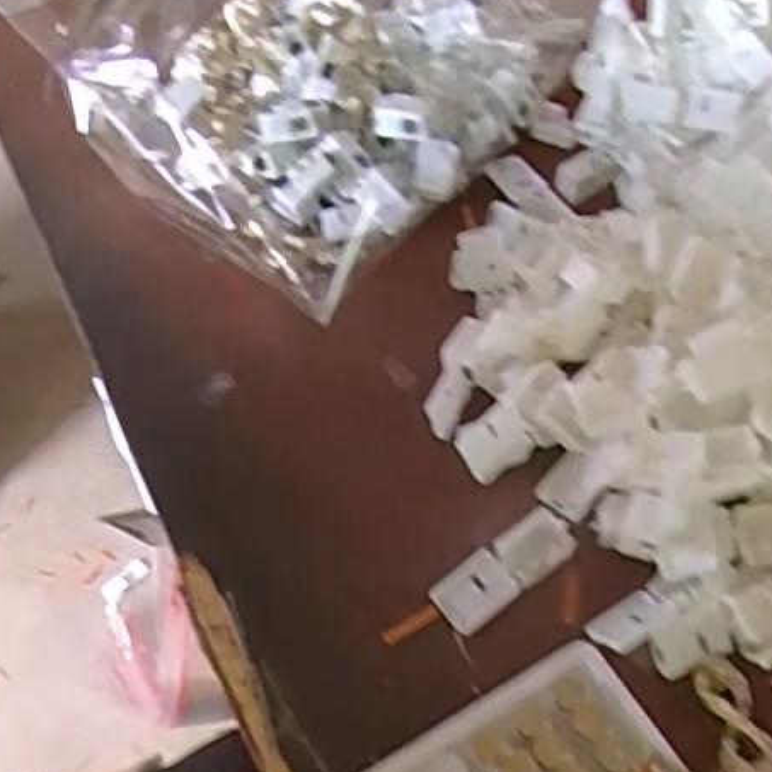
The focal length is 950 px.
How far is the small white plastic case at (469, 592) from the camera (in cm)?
35.0
